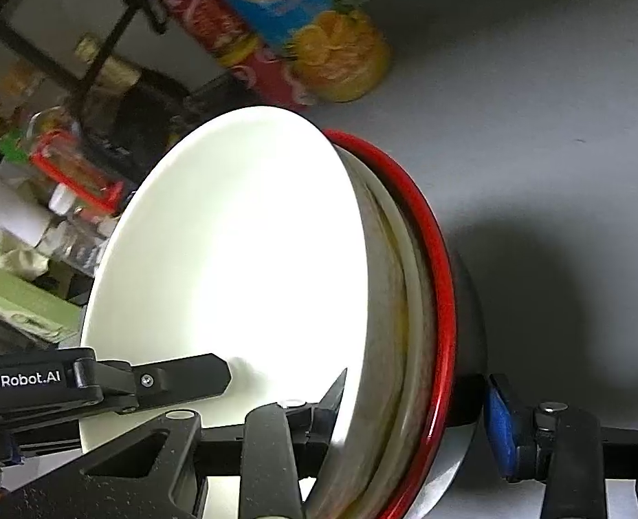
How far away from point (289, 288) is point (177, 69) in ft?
1.33

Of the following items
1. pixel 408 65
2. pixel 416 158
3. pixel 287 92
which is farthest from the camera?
pixel 287 92

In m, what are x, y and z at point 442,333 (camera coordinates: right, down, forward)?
(0.029, 0.018, 0.118)

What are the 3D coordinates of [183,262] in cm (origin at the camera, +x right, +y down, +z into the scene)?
(-5.4, 0.1, 19.8)

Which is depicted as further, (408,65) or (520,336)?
(408,65)

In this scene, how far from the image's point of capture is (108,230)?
0.52 meters

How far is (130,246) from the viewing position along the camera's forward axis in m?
0.19

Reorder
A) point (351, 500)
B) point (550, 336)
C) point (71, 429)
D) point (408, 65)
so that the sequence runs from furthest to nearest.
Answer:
point (408, 65)
point (550, 336)
point (71, 429)
point (351, 500)

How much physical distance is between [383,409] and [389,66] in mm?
388

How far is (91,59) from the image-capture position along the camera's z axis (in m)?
0.41

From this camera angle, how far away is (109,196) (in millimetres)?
418

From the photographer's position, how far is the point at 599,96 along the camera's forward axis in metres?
0.28

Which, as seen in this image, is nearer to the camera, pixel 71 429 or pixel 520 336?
pixel 71 429

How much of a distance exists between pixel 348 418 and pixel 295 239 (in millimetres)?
98

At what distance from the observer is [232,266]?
19.9 cm

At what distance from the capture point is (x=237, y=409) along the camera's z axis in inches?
7.49

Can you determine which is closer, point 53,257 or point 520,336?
point 520,336

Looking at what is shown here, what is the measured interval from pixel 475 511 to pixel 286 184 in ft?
0.64

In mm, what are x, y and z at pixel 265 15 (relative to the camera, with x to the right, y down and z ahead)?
(-49, -186, 362)

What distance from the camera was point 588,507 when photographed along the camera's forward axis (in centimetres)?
5.5

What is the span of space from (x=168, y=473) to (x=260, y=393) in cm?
11.5

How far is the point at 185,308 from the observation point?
0.20m

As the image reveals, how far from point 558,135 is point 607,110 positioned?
0.122 feet
